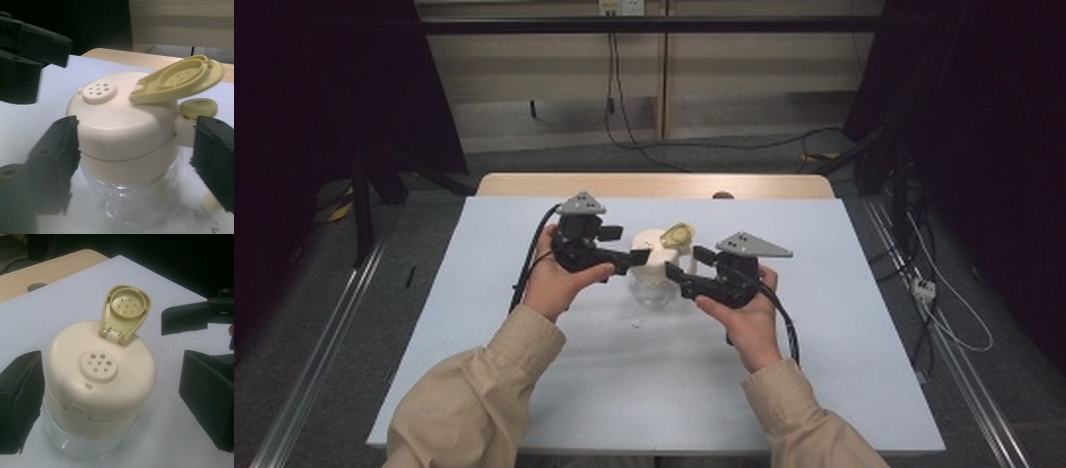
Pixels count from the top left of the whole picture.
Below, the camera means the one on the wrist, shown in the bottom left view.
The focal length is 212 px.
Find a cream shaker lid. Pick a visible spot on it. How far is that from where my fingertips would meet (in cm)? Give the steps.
Where the fingertips would meet: pixel (109, 365), depth ≈ 11.4 cm
Cream shaker lid: pixel (99, 375), depth ≈ 12.8 cm
Forward = object depth - fingertip depth = 12.8 - 11.4 = 1.4 cm
Right of the fingertips ≈ -0.5 cm
Down from the fingertips ≈ 0.7 cm
Straight-line distance = sqrt(forward^2 + right^2 + down^2) = sqrt(1.4^2 + (-0.5)^2 + 0.7^2) = 1.6 cm
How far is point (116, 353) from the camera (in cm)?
14.7
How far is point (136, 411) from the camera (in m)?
0.148
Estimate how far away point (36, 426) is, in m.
0.220
